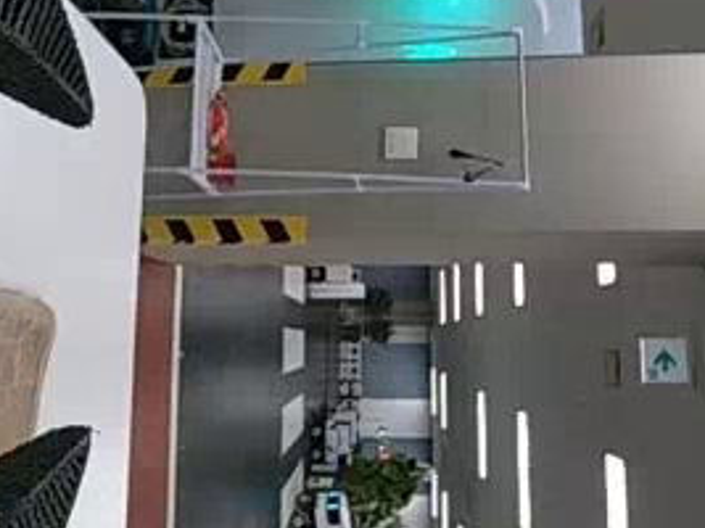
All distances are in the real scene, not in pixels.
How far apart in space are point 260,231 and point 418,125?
736mm

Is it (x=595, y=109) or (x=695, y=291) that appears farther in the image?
(x=695, y=291)

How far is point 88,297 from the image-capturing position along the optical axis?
0.496m

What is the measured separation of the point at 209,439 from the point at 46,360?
3.538m

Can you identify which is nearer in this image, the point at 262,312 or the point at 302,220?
the point at 302,220

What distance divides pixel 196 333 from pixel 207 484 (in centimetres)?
100.6

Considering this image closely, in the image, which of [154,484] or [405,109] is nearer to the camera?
[405,109]

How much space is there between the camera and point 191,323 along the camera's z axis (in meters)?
3.374

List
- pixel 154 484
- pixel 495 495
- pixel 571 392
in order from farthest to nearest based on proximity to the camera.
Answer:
1. pixel 495 495
2. pixel 571 392
3. pixel 154 484

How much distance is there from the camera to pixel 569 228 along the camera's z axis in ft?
7.008

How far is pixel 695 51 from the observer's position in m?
3.023

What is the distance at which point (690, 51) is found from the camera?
3100 millimetres

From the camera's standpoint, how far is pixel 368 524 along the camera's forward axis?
8645 mm

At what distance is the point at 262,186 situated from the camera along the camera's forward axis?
219.4 cm

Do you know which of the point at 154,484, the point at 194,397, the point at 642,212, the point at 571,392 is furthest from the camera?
the point at 571,392

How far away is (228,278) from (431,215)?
240.9cm

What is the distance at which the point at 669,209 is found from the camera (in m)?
2.125

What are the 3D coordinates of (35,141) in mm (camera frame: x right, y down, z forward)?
(-239, -93, 419)

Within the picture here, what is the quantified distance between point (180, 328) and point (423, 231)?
1639 mm

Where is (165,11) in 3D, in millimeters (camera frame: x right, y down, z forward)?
(-794, -1065, 2384)

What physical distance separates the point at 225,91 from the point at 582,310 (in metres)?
3.501

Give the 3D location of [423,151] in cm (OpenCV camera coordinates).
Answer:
(26.8, -42.8, 221.4)

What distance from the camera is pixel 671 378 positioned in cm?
296.3
